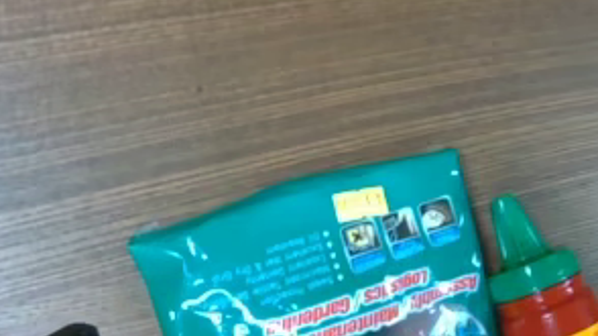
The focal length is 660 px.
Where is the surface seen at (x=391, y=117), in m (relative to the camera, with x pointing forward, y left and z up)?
(0.305, -0.043, 0.024)

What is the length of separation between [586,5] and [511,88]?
67 mm

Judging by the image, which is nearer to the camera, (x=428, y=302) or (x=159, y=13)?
(x=428, y=302)

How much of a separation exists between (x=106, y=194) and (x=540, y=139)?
197 millimetres

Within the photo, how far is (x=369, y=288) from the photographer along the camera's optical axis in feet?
0.888

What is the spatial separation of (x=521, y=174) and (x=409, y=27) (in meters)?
0.089

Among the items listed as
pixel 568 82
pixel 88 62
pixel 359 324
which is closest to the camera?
pixel 359 324

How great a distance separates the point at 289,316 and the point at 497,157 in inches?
4.81

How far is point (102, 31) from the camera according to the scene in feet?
0.969

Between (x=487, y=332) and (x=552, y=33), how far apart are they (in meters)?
0.154

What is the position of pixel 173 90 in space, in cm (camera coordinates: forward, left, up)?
(29.6, 5.2, 3.3)

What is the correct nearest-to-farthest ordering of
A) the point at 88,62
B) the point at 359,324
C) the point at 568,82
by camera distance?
the point at 359,324 → the point at 88,62 → the point at 568,82

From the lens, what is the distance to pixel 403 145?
0.996 feet

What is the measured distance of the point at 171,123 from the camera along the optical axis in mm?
294

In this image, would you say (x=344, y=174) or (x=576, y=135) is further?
(x=576, y=135)

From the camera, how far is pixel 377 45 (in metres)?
0.308

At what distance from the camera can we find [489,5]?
0.317 metres

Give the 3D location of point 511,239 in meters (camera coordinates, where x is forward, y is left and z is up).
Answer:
(0.279, -0.092, -0.031)

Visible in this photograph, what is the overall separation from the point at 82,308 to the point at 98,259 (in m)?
0.019

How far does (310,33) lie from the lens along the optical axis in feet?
1.001

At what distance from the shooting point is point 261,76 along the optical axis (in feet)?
0.985

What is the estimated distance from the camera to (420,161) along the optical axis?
11.23 inches

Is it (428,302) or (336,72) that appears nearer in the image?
(428,302)
